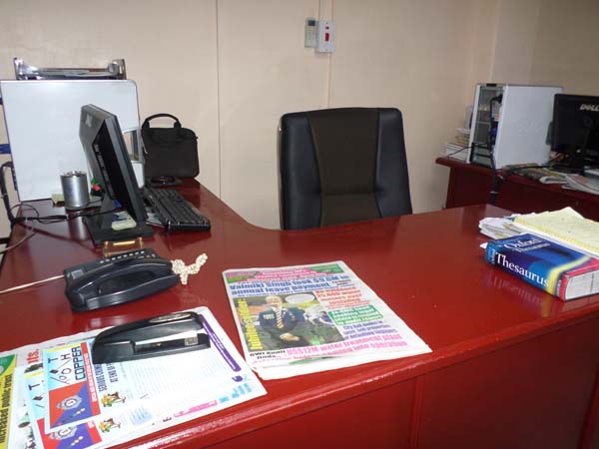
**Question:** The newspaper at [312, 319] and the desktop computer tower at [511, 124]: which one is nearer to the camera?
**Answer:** The newspaper.

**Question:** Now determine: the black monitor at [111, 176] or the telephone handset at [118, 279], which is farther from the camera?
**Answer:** The black monitor.

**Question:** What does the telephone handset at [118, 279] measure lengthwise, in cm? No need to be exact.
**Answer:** 20 cm.

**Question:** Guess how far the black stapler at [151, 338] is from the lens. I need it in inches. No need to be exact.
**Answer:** 42 in.

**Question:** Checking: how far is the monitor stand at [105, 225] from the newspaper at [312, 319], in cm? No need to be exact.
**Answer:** 66 cm.

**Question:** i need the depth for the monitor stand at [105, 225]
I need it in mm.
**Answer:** 1563 mm.

